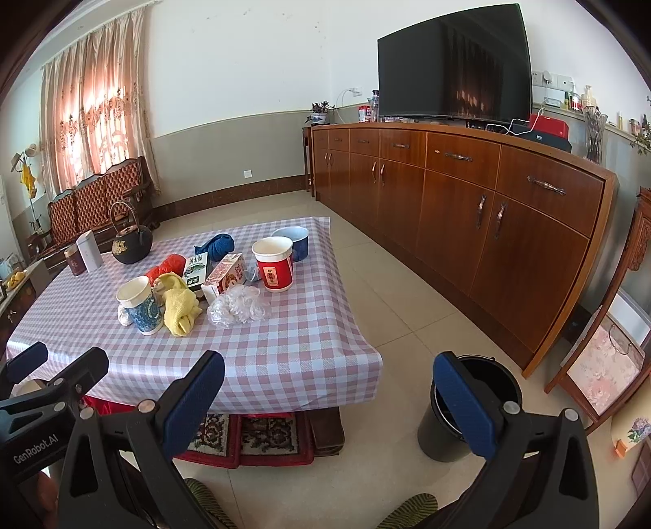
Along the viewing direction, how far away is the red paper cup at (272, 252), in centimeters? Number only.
42.2
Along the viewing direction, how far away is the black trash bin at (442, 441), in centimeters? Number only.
44.7
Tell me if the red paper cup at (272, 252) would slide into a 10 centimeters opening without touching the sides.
yes
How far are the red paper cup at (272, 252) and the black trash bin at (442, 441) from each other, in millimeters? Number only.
556
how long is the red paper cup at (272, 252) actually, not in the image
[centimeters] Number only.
9.8
